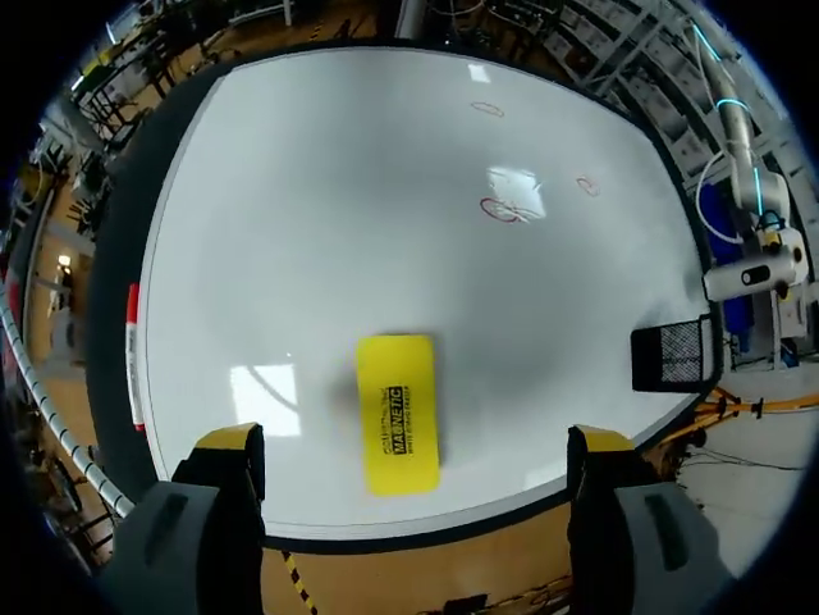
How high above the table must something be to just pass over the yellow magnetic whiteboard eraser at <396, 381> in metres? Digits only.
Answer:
0.027
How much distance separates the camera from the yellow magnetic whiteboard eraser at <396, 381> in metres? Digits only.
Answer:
0.164
